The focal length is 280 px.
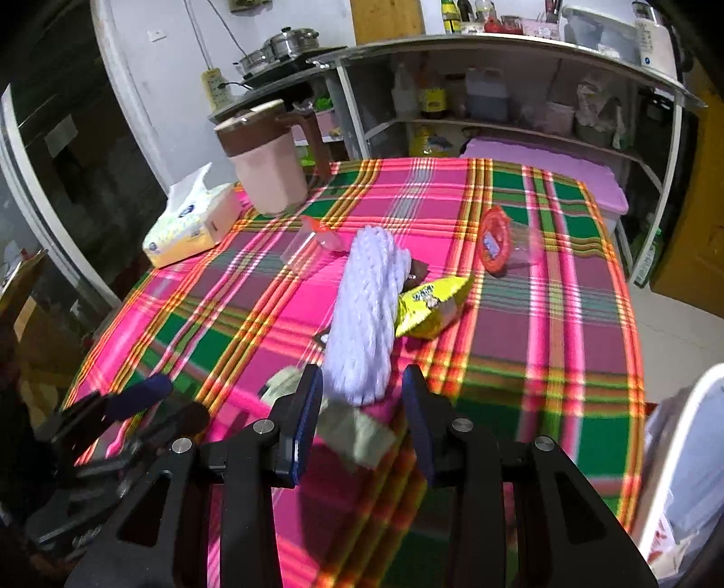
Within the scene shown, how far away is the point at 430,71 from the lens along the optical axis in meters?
0.733

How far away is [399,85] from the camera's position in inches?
31.55

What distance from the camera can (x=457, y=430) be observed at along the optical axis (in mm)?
74

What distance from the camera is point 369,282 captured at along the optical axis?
155mm

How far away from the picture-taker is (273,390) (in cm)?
14.7

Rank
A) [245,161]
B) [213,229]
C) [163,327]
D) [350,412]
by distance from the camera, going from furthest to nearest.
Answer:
[213,229], [245,161], [163,327], [350,412]

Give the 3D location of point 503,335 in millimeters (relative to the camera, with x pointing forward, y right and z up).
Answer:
(154, 88, -19)

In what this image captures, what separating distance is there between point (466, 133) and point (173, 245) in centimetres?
109.1

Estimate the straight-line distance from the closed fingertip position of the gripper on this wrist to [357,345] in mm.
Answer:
17

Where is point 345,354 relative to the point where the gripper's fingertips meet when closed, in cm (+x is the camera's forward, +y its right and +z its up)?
(0.2, -0.8, 1.3)

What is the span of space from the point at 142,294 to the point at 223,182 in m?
1.116

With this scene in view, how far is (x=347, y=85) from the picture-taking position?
678 mm

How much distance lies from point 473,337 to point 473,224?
0.117 m

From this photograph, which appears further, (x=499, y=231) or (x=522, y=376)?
(x=499, y=231)

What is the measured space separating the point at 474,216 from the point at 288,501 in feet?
0.856

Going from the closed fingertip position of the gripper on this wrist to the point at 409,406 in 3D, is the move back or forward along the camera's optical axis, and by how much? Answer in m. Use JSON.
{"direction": "back", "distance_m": 0.028}

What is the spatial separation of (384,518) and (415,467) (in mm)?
31

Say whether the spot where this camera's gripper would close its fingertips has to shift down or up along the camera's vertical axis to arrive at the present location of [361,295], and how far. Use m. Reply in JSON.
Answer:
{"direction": "up", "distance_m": 0.041}

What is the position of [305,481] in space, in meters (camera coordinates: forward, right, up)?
(0.126, -0.029, -0.095)

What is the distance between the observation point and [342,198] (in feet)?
1.024

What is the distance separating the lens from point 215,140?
103.7 cm

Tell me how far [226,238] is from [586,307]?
38.1cm

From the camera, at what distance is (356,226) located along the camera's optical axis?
0.264m

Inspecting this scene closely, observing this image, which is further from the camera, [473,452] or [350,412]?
[350,412]

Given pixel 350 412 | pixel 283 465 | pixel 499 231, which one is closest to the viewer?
pixel 283 465

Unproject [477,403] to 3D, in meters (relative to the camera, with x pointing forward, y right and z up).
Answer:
(0.133, 0.063, -0.053)

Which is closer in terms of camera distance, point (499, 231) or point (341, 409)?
point (341, 409)
